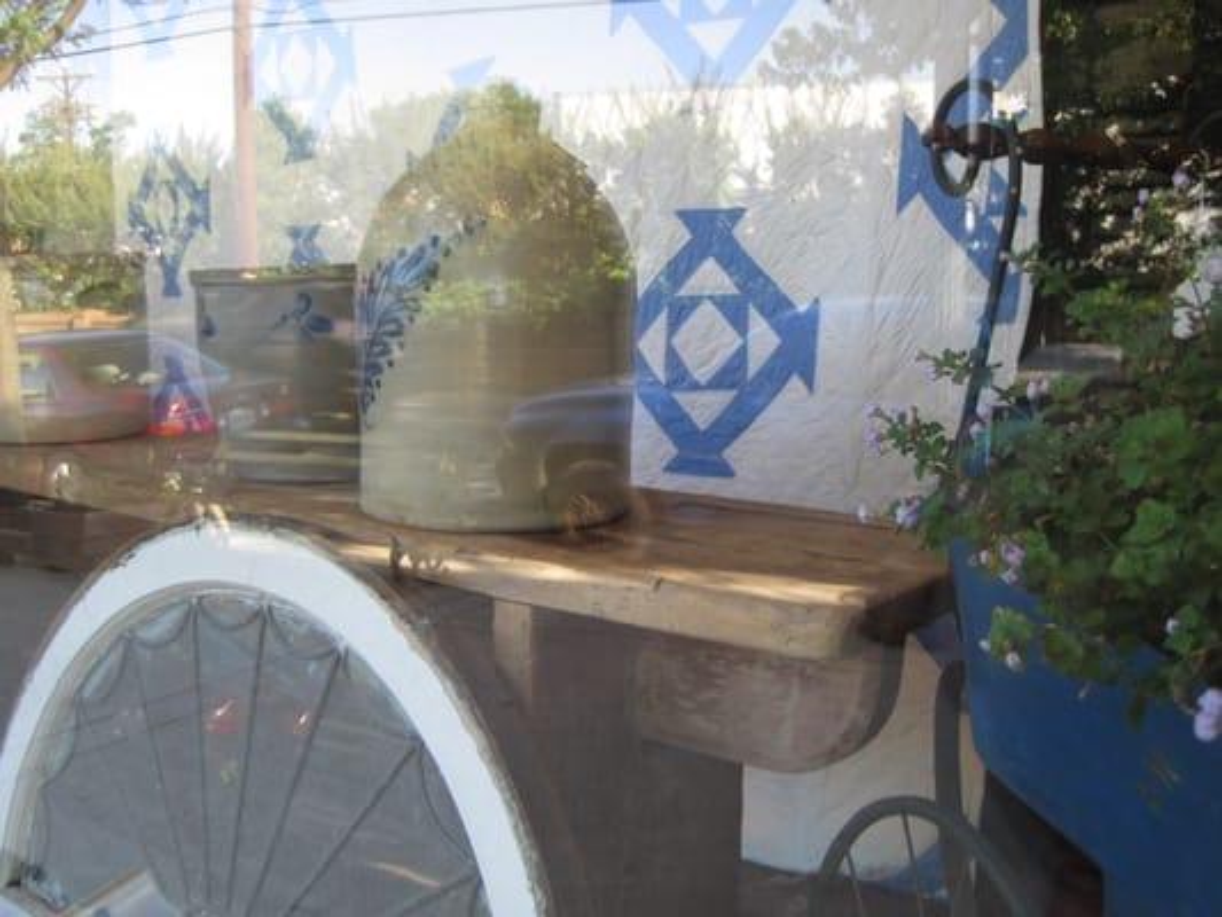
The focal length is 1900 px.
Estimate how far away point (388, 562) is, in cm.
183.9
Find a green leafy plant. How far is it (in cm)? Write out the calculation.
Pixel: (1101, 473)
Edges: (1083, 679), (1142, 193)
Apparent span = sqrt((1142 - 1083)**2 + (679 - 193)**2) = 490 px
Actual span ~ 37.5 cm
Depth = focal length * actual span / apparent span = 1900 * 37.5 / 490 = 145.4 cm
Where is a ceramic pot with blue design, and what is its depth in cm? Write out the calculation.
Pixel: (496, 333)
Edges: (496, 85), (496, 526)
Apparent span = 526 - 85 = 441 px
Actual span ~ 43.3 cm
Depth = focal length * actual span / apparent span = 1900 * 43.3 / 441 = 186.6 cm
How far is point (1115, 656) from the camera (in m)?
1.41
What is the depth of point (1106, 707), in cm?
147.9
